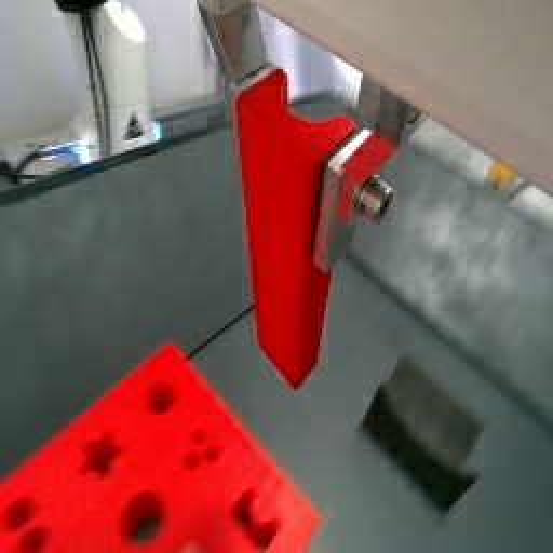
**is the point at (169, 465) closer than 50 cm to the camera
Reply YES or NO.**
YES

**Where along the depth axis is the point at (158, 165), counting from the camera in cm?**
roughly 45.2 cm

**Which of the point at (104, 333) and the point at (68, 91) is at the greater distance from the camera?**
the point at (68, 91)

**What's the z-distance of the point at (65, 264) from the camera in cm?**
roughly 37.6 cm

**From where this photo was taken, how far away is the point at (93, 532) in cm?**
roughly 29.2 cm

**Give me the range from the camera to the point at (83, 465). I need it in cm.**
roughly 32.2 cm

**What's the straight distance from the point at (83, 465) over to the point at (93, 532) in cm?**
roughly 5.1 cm

